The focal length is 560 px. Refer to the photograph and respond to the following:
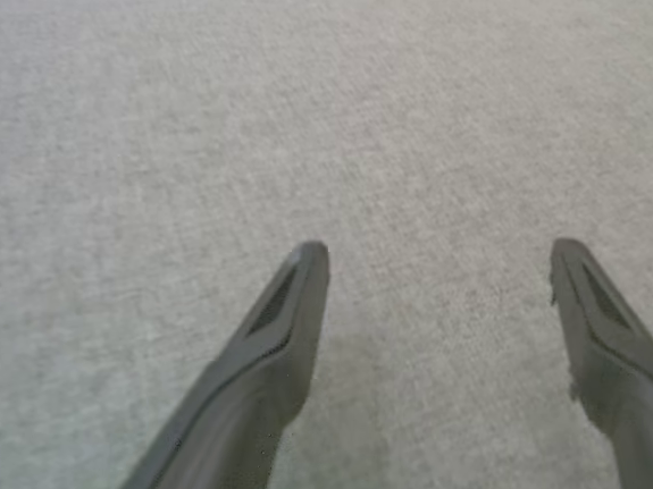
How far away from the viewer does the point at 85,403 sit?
10.5cm

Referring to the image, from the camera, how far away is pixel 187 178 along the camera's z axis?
143 millimetres

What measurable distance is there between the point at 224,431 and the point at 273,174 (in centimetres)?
8.1

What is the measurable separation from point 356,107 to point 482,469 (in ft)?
0.352

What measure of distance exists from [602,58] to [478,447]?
16.4 cm

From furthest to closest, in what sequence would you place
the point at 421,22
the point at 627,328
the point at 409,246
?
the point at 421,22 → the point at 409,246 → the point at 627,328

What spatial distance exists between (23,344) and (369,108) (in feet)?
0.336

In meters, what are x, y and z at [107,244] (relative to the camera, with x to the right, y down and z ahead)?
(-0.045, 0.000, 0.128)

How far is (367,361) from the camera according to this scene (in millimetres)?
109

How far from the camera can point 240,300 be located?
0.388 feet

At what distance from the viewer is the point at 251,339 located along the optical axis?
0.278ft

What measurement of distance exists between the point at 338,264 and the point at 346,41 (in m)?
0.104

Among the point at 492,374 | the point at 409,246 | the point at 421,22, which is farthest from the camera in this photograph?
the point at 421,22

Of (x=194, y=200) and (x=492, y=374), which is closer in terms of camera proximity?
(x=492, y=374)

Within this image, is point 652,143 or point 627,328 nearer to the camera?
point 627,328

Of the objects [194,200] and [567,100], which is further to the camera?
[567,100]

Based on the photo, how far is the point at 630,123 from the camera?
0.163 m

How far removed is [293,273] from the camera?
3.89 inches

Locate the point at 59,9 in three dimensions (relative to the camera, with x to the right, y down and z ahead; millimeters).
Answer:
(-93, -84, 211)

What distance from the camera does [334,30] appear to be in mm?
202

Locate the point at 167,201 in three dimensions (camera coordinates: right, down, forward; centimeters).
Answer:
(-3.6, -1.0, 13.7)

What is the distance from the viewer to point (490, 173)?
0.145 meters

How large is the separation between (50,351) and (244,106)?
8.3 cm
